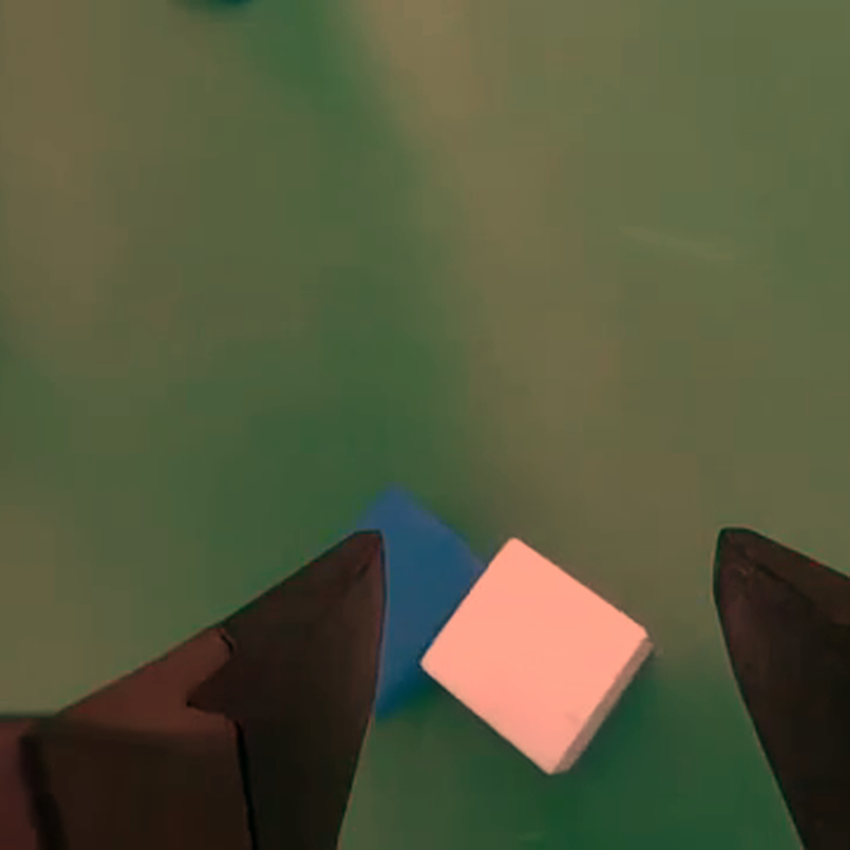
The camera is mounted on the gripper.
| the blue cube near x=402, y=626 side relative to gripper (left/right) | left |
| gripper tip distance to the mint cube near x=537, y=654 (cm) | 3 |
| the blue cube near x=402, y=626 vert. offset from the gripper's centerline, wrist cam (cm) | down by 3 |
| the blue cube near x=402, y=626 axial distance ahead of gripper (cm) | 3 |
